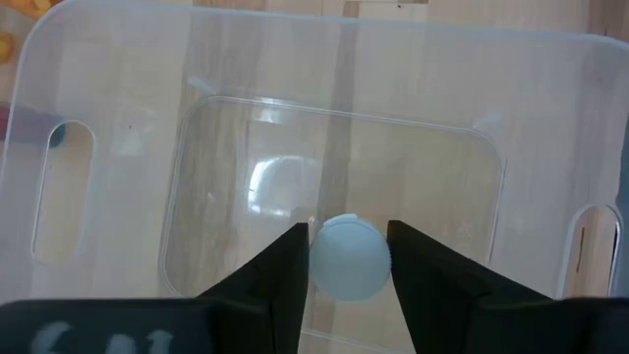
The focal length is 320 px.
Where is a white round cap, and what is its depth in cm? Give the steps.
Pixel: (349, 258)
Edge pixels: (314, 237), (385, 283)
Apparent size = √((385 − 314)² + (283 − 237)²) = 85 px
Real size ≈ 2.7 cm
Depth = focal length × real size ÷ apparent size = 320 × 2.7 ÷ 85 = 10.2 cm
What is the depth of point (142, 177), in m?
0.191
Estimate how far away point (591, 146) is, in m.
0.151
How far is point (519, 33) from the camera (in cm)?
15.7
